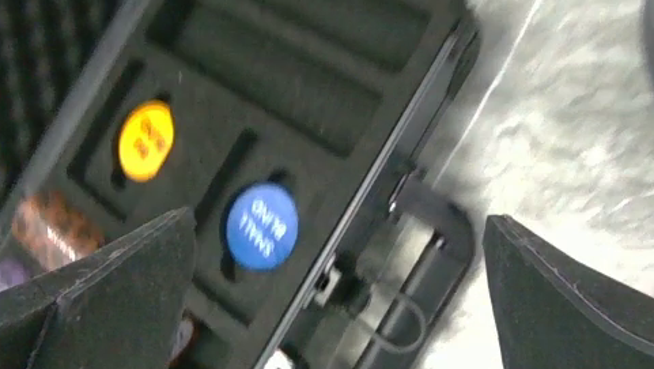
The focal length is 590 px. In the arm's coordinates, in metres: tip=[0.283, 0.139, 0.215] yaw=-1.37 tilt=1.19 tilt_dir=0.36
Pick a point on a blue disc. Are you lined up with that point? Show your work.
Blue disc: pixel (263, 214)
Going straight down, the gripper lands at: (485, 279)
Error right in the image ≈ -0.117 m
Error up in the image ≈ 0.037 m
Image right, in the arm's axes = (cos(yaw), sin(yaw)) = (cos(-1.37), sin(-1.37)) = (0.199, -0.980)
Image up, in the arm's axes = (-sin(yaw), cos(yaw)) = (0.980, 0.199)
Move = error right × image right + error up × image up = -0.117 × (0.199, -0.980) + 0.037 × (0.980, 0.199) = (0.013, 0.122) m
Target = tip + move = (0.283, 0.139) + (0.013, 0.122) = (0.296, 0.261) m
Distance to move = √(0.013² + 0.122²) = 0.123 m
Lined up (within 0.02 m)? 0.123 ≥ 0.02, so no
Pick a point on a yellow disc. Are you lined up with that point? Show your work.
Yellow disc: pixel (147, 131)
Going straight down, the gripper lands at: (485, 279)
Error right in the image ≈ -0.206 m
Error up in the image ≈ 0.097 m
Image right, in the arm's axes = (cos(yaw), sin(yaw)) = (cos(-1.37), sin(-1.37)) = (0.199, -0.980)
Image up, in the arm's axes = (-sin(yaw), cos(yaw)) = (0.980, 0.199)
Move = error right × image right + error up × image up = -0.206 × (0.199, -0.980) + 0.097 × (0.980, 0.199) = (0.054, 0.221) m
Target = tip + move = (0.283, 0.139) + (0.054, 0.221) = (0.337, 0.360) m
Distance to move = √(0.054² + 0.221²) = 0.228 m
Lined up (within 0.02 m)? 0.228 ≥ 0.02, so no
